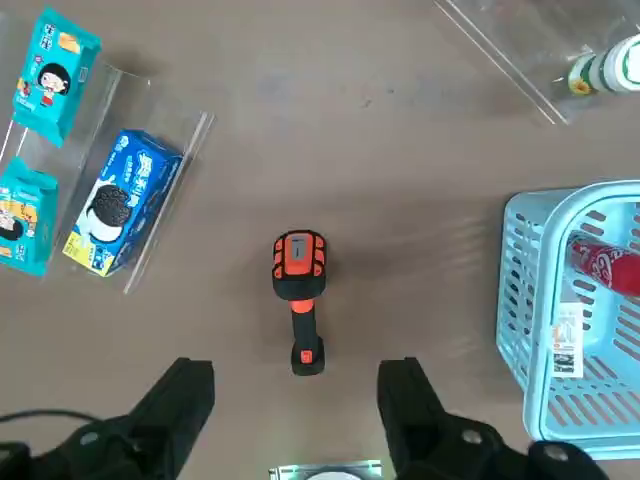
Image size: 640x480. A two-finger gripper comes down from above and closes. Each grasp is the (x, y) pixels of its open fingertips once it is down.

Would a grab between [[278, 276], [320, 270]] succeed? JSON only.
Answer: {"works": false, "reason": "too_narrow"}

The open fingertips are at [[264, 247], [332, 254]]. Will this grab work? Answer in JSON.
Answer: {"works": false, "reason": "slips"}

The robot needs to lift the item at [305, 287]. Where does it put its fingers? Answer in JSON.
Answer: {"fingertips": [[268, 277], [330, 270]]}

